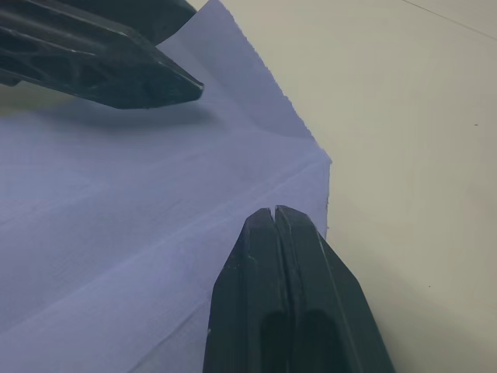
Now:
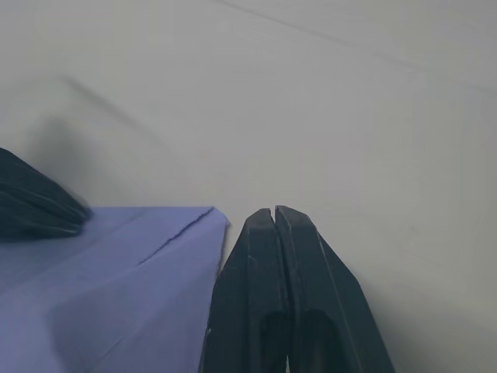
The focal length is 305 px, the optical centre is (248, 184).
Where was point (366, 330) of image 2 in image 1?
on the gripper
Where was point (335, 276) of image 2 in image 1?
on the gripper
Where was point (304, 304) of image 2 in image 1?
on the gripper
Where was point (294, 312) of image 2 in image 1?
on the gripper
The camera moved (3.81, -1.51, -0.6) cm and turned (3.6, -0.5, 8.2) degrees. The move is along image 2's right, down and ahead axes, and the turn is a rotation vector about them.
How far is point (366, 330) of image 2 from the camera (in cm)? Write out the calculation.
In image 1: it moves with the camera, so can't triangulate
Estimated depth: about 5.6 cm
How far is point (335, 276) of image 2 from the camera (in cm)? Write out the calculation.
In image 1: it moves with the camera, so can't triangulate
Estimated depth: about 6.5 cm
